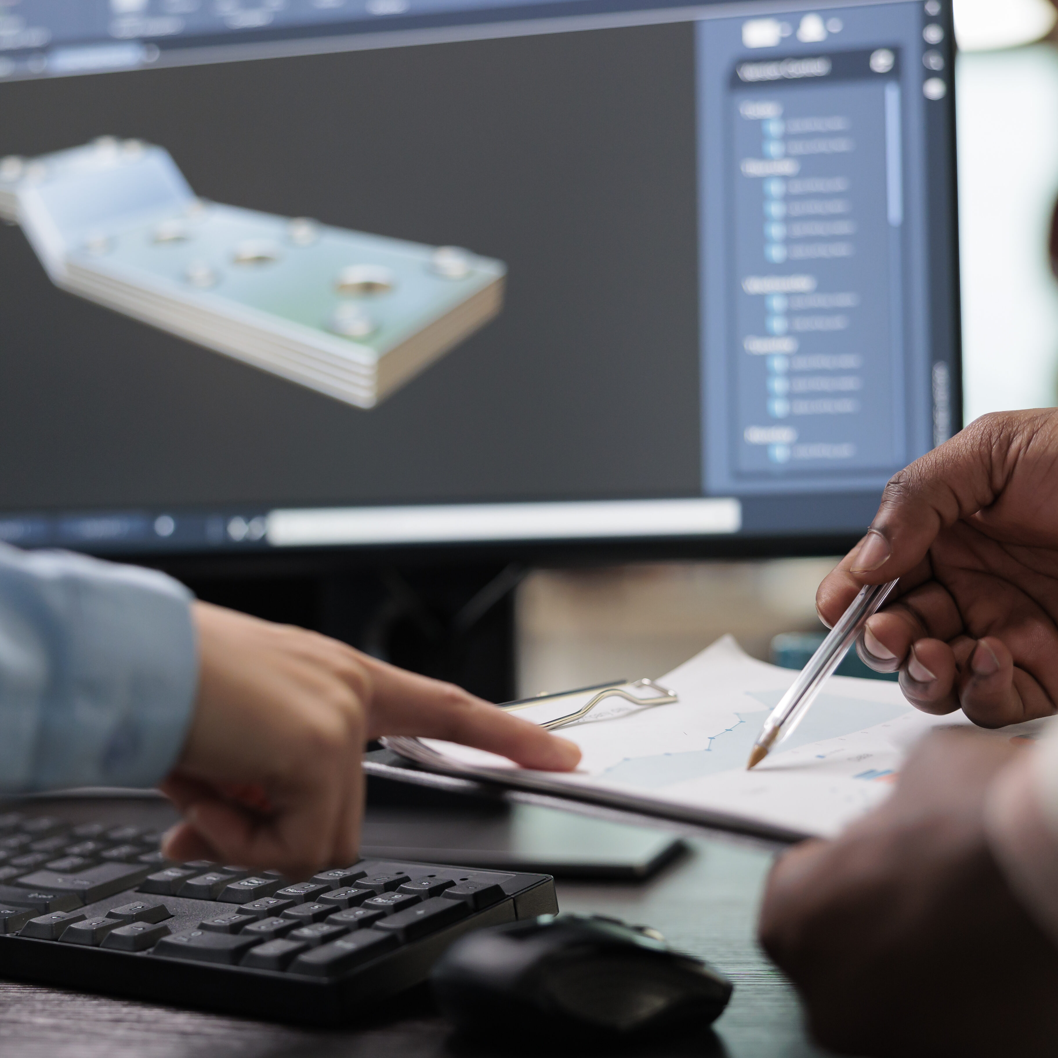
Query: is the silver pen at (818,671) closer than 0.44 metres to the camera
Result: No.
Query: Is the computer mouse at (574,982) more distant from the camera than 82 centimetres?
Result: No.
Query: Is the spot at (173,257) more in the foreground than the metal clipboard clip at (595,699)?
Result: No.
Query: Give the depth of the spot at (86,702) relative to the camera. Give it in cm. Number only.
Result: 54.3
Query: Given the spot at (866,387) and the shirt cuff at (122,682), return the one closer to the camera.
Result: shirt cuff at (122,682)
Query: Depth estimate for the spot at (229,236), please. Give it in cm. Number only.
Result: 104.3
